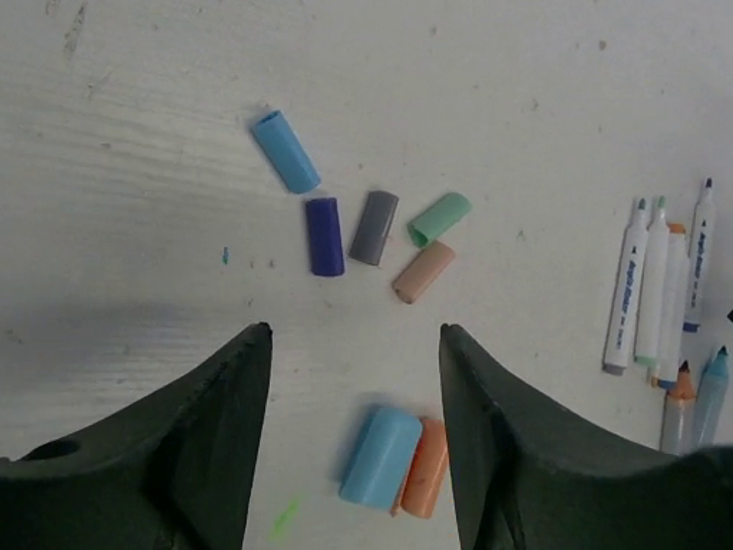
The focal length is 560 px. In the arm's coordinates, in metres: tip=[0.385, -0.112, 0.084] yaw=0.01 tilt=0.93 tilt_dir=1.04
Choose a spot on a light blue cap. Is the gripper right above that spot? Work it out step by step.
Light blue cap: pixel (273, 134)
Spot straight below the gripper: (251, 291)
Error right in the image ≈ 0.006 m
Error up in the image ≈ 0.058 m
Image right, in the arm's axes = (cos(yaw), sin(yaw)) = (cos(0.01), sin(0.01)) = (1.000, 0.010)
Image up, in the arm's axes = (-sin(yaw), cos(yaw)) = (-0.010, 1.000)
Move = error right * image right + error up * image up = 0.006 * (1.000, 0.010) + 0.058 * (-0.010, 1.000) = (0.005, 0.058) m
Goal = tip + move = (0.385, -0.112) + (0.005, 0.058) = (0.390, -0.054) m
Distance to move = sqrt(0.005^2 + 0.058^2) = 0.058 m
Lined up (within 0.02 m)? 0.058 >= 0.02, so no
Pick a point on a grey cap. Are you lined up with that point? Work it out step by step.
Grey cap: pixel (369, 243)
Spot straight below the gripper: (251, 291)
Error right in the image ≈ 0.048 m
Error up in the image ≈ 0.017 m
Image right, in the arm's axes = (cos(yaw), sin(yaw)) = (cos(0.01), sin(0.01)) = (1.000, 0.010)
Image up, in the arm's axes = (-sin(yaw), cos(yaw)) = (-0.010, 1.000)
Move = error right * image right + error up * image up = 0.048 * (1.000, 0.010) + 0.017 * (-0.010, 1.000) = (0.048, 0.017) m
Goal = tip + move = (0.385, -0.112) + (0.048, 0.017) = (0.433, -0.095) m
Distance to move = sqrt(0.048^2 + 0.017^2) = 0.051 m
Lined up (within 0.02 m)? 0.051 >= 0.02, so no
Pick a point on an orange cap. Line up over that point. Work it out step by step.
Orange cap: pixel (429, 464)
Spot straight below the gripper: (251, 291)
Error right in the image ≈ 0.074 m
Error up in the image ≈ -0.082 m
Image right, in the arm's axes = (cos(yaw), sin(yaw)) = (cos(0.01), sin(0.01)) = (1.000, 0.010)
Image up, in the arm's axes = (-sin(yaw), cos(yaw)) = (-0.010, 1.000)
Move = error right * image right + error up * image up = 0.074 * (1.000, 0.010) + (-0.082) * (-0.010, 1.000) = (0.075, -0.081) m
Goal = tip + move = (0.385, -0.112) + (0.075, -0.081) = (0.460, -0.193) m
Distance to move = sqrt(0.075^2 + (-0.081)^2) = 0.110 m
Lined up to begin with (within 0.02 m)? 0.110 >= 0.02, so no
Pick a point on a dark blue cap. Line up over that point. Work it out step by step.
Dark blue cap: pixel (327, 257)
Spot straight below the gripper: (251, 291)
Error right in the image ≈ 0.029 m
Error up in the image ≈ 0.012 m
Image right, in the arm's axes = (cos(yaw), sin(yaw)) = (cos(0.01), sin(0.01)) = (1.000, 0.010)
Image up, in the arm's axes = (-sin(yaw), cos(yaw)) = (-0.010, 1.000)
Move = error right * image right + error up * image up = 0.029 * (1.000, 0.010) + 0.012 * (-0.010, 1.000) = (0.029, 0.012) m
Goal = tip + move = (0.385, -0.112) + (0.029, 0.012) = (0.414, -0.100) m
Distance to move = sqrt(0.029^2 + 0.012^2) = 0.031 m
Lined up to begin with (within 0.02 m)? 0.031 >= 0.02, so no
